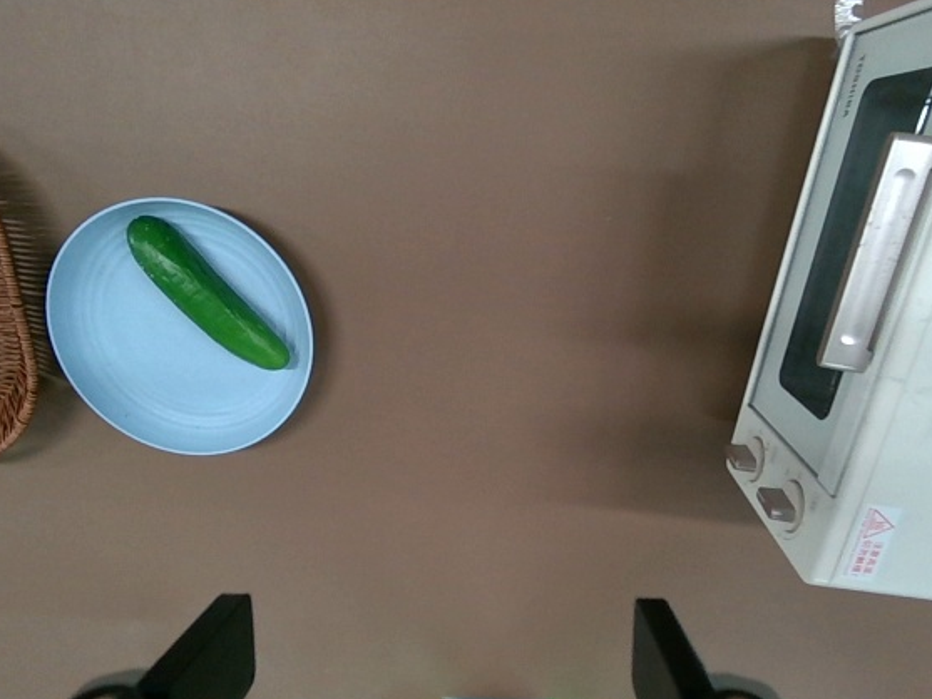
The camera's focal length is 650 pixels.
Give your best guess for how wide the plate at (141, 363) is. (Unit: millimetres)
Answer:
around 225 millimetres
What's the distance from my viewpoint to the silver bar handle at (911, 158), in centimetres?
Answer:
around 34.1 centimetres
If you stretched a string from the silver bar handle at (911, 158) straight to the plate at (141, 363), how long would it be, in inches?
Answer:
around 23.4 inches
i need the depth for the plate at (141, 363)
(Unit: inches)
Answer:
around 22.5 inches
